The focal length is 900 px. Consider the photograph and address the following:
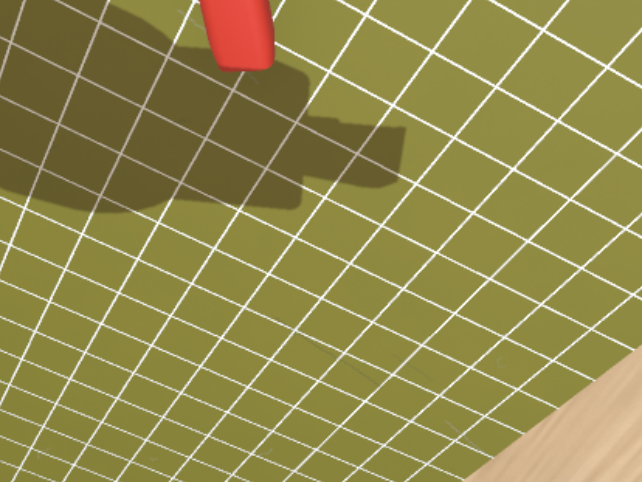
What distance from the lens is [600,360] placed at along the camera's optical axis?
0.256m

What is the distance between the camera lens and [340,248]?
0.785 ft

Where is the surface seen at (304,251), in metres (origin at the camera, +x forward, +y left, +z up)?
(0.242, 0.004, -0.003)

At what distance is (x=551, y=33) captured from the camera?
0.189 m

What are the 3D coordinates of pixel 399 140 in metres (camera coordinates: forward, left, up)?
(0.213, -0.019, 0.024)

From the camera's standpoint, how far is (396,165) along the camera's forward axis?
0.714 ft

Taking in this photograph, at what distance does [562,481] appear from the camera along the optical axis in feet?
0.983

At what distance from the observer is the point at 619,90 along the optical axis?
0.196 meters

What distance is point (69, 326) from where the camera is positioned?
0.909ft

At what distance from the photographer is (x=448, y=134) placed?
210 mm

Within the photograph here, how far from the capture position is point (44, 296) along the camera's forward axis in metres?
0.269

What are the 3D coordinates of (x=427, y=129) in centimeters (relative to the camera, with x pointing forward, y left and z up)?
(20.9, -2.5, 2.6)
